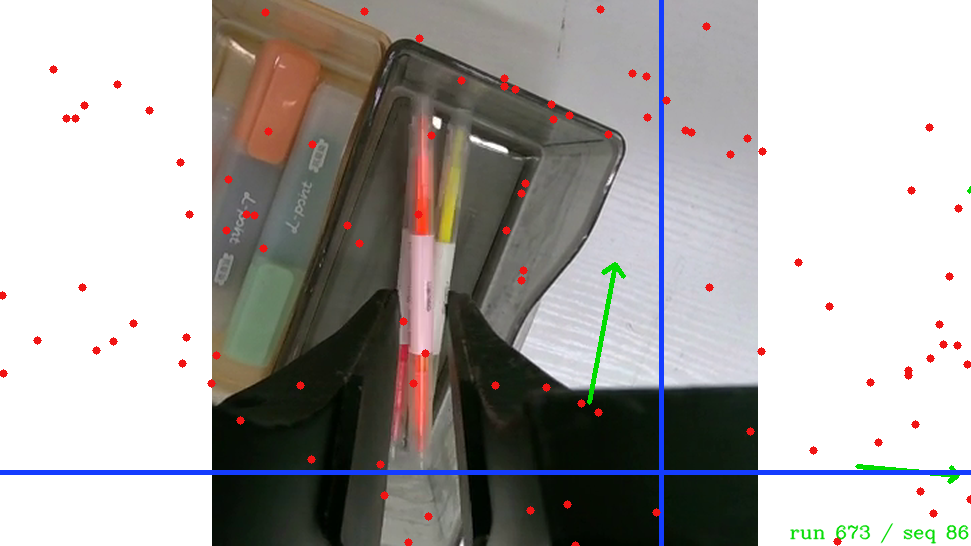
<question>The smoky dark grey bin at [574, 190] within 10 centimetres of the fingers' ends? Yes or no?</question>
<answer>yes</answer>
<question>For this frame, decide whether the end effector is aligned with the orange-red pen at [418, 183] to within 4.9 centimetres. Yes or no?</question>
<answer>yes</answer>
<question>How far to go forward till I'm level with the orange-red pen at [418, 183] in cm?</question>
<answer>6.8</answer>
